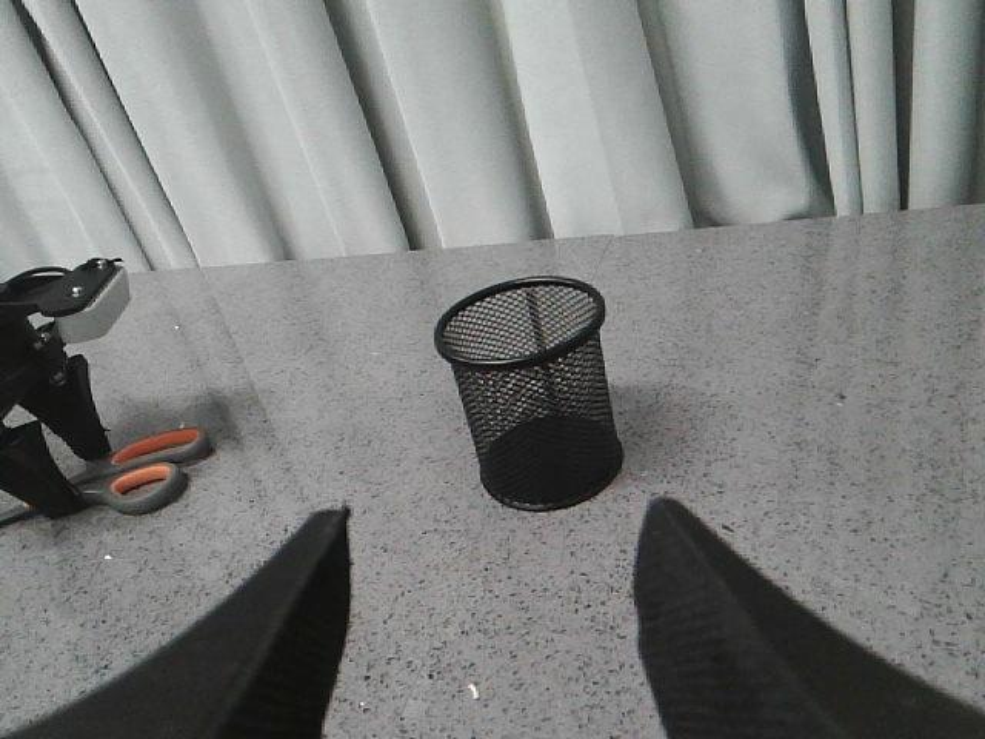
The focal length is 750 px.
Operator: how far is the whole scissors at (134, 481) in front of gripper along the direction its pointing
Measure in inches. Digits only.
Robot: 13.2
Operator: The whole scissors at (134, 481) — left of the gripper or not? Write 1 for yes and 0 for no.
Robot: 1
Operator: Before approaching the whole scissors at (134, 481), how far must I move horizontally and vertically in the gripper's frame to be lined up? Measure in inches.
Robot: left 9.1, down 7.0
